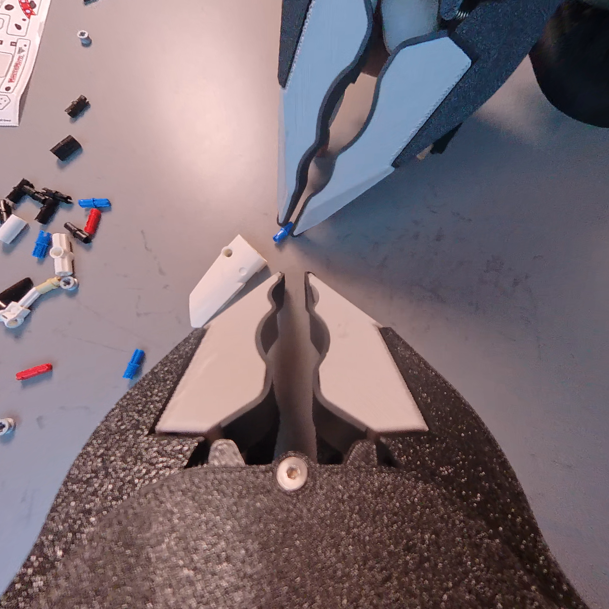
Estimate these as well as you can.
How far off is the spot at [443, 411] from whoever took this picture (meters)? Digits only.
0.069
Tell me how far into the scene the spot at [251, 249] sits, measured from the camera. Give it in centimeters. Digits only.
14.5
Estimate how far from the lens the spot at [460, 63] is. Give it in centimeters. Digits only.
9.8
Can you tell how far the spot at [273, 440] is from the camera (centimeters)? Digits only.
13.8
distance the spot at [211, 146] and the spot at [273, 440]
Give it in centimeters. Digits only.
18.6
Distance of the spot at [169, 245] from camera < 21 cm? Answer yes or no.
yes
